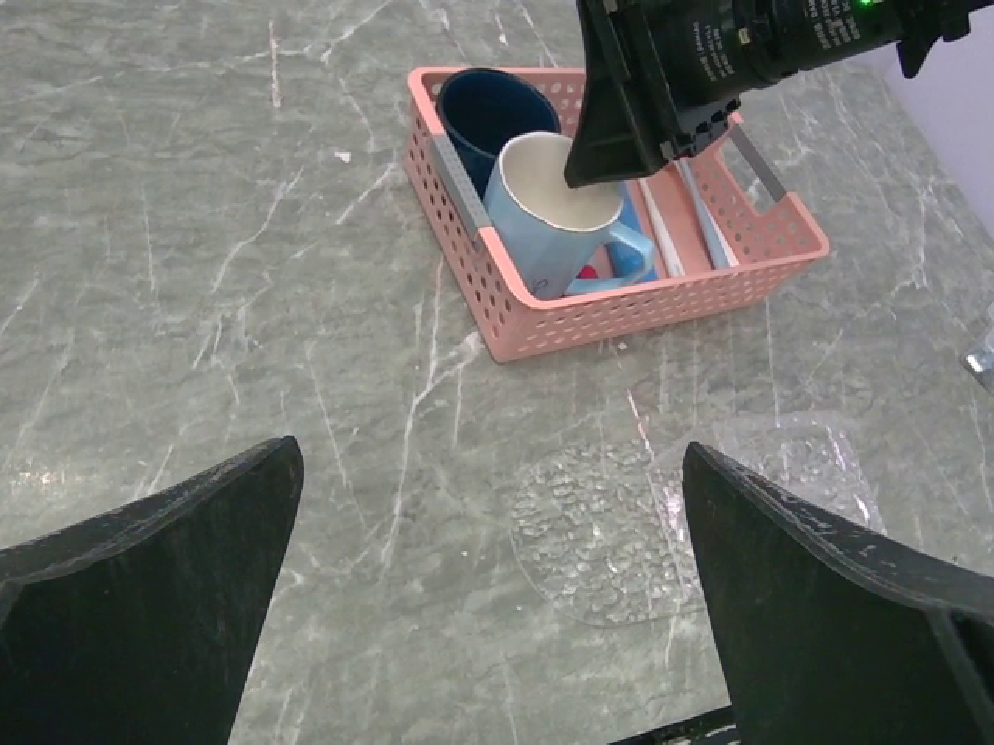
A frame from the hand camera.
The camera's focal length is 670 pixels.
- To put the light blue mug at [558, 232] at the dark blue mug at [493, 107], which way in the frame must it move? Pick up or down.
A. up B. down
- A. up
- Is the light blue mug at [558, 232] farther right than the robot hand?
A. Yes B. No
- A. Yes
- Pick left or right: where is the pink basket at [530, 326] relative to the gripper in the picture?
A. right B. left
- A. right
- To reach the dark blue mug at [493, 107], which vertical direction in the picture must the pink basket at [530, 326] travel?
A. down B. up
- B. up
- Is advancing the gripper 9.7 inches enough to take its fingertips past the dark blue mug at [493, 107]?
A. No B. Yes
- A. No
